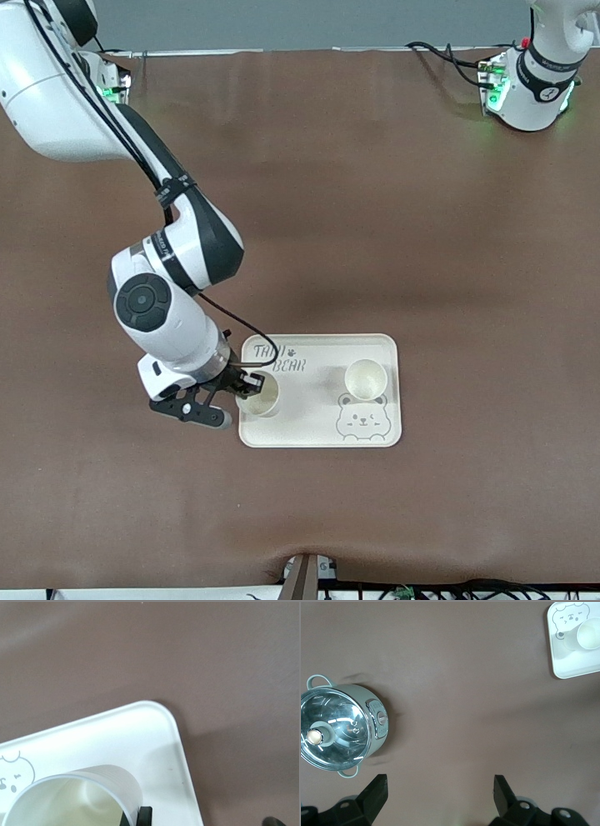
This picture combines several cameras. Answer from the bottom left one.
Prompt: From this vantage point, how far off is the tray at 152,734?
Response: about 10.6 inches

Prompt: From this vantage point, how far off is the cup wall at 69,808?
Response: about 7.8 inches

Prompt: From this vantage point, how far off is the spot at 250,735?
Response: about 9.7 inches

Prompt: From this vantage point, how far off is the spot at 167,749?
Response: about 10.4 inches

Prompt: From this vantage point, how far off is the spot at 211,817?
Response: about 10.0 inches

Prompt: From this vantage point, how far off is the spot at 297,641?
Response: about 9.3 inches

